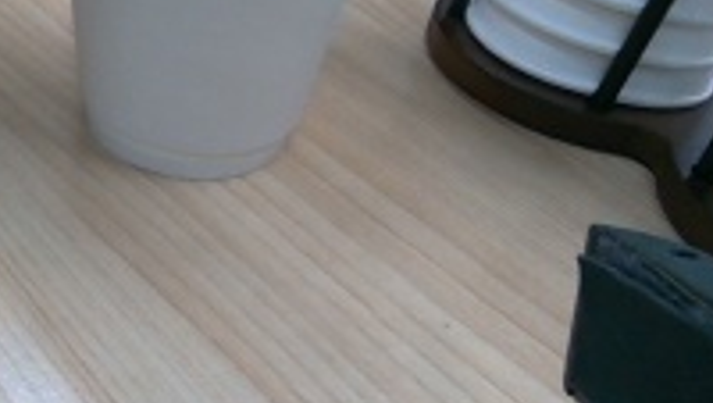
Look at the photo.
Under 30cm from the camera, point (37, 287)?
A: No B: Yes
B
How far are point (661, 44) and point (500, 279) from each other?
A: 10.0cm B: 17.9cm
A
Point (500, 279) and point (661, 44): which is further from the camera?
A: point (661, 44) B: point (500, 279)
A
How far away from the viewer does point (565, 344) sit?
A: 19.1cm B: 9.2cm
A
